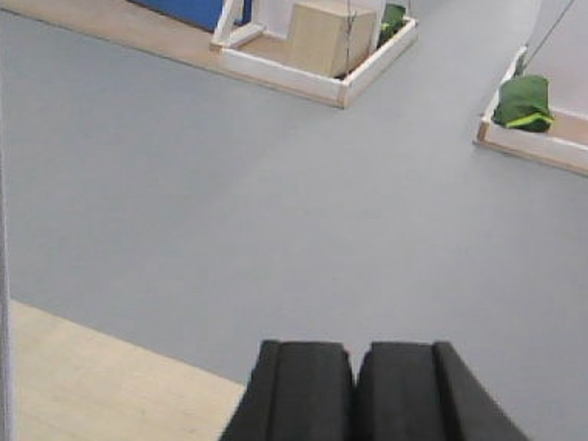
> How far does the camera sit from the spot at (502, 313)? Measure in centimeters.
approximately 184.7 centimeters
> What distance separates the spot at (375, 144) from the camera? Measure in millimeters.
approximately 2522 millimeters
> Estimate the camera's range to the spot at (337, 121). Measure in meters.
approximately 2.640 meters
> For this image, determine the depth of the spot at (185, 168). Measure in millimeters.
approximately 2232 millimeters
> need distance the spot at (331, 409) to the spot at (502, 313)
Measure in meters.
approximately 1.833 meters
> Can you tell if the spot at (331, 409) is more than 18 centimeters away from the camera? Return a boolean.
false
